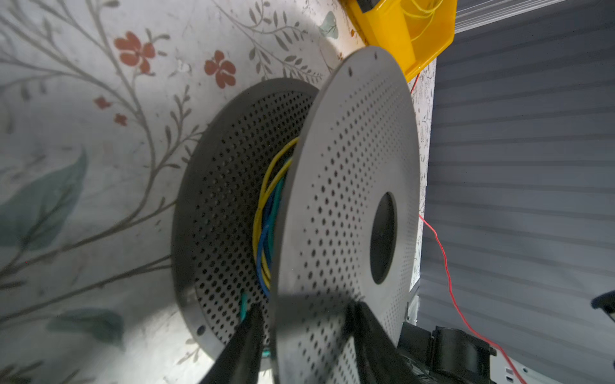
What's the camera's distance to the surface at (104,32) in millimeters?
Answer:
It's roughly 75 millimetres from the lens.
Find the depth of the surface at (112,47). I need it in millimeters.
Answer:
I'd estimate 77 millimetres.
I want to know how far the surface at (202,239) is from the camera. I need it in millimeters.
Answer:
It's 105 millimetres away.
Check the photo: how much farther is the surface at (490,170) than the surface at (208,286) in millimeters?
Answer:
by 489 millimetres
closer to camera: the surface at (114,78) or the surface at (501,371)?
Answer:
The surface at (114,78), by the look of it.
